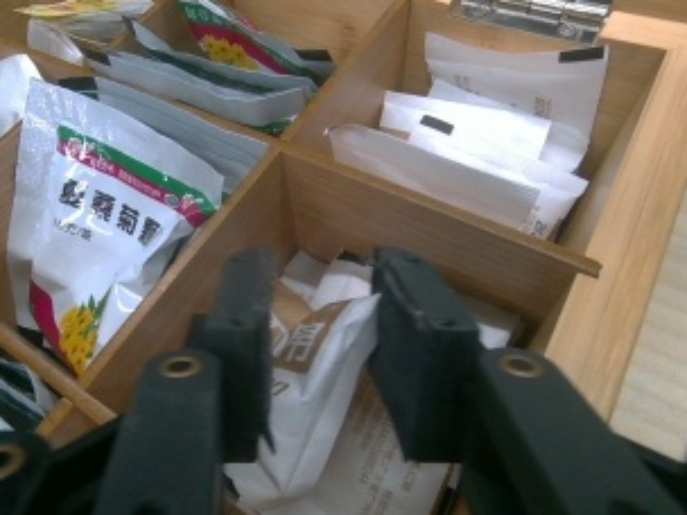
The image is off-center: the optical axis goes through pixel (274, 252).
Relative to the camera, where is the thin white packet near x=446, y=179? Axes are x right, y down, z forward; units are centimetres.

(3.7, -1.6, 10.5)

